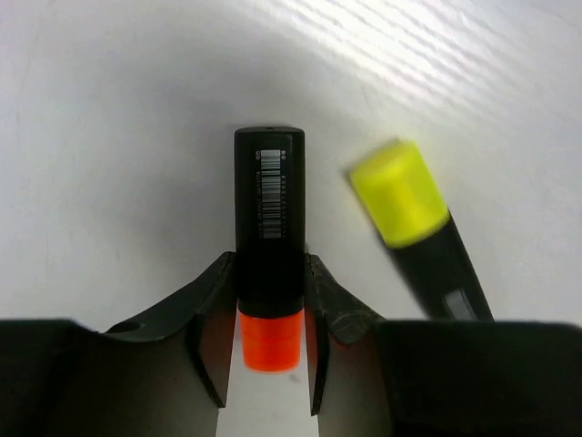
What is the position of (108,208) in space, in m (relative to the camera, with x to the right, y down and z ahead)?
(-0.073, -0.005, 0.148)

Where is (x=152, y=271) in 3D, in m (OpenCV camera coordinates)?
(-0.060, 0.022, 0.161)

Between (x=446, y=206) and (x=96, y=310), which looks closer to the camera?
(x=446, y=206)

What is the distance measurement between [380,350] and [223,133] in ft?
0.372

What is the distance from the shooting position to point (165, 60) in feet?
0.411

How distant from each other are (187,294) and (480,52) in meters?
0.127

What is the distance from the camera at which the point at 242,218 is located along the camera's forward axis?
5.07 inches

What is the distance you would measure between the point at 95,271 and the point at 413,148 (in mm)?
145

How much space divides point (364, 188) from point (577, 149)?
87mm

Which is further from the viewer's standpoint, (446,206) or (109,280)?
(109,280)

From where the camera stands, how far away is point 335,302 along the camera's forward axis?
92 millimetres

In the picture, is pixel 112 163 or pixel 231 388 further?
pixel 231 388

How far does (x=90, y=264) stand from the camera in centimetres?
15.9

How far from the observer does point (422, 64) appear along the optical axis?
0.126 m

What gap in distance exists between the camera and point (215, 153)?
0.456ft

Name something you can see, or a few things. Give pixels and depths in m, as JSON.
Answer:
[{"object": "orange marker", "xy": [269, 209], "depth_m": 0.126}, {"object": "yellow-capped marker", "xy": [400, 196], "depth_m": 0.132}]

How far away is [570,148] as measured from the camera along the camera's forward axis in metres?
0.139

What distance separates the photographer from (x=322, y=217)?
0.493 feet
